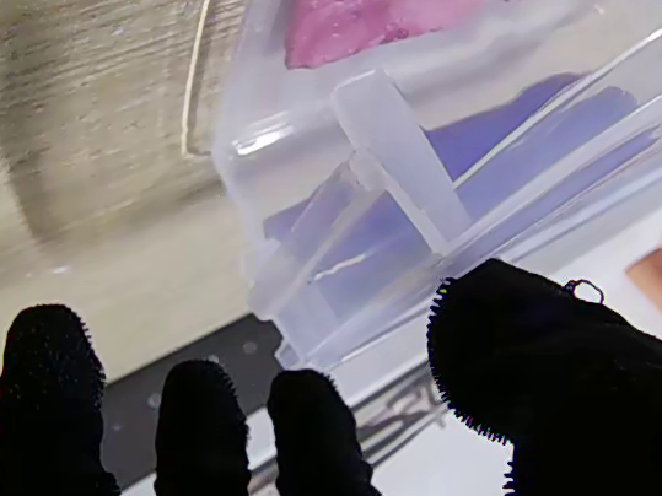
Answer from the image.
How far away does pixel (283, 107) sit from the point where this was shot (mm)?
186
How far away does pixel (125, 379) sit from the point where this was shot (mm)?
445
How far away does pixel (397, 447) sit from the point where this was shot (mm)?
480
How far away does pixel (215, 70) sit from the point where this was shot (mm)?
155
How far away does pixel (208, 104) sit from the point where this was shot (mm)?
168
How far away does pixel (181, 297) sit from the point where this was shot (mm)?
329
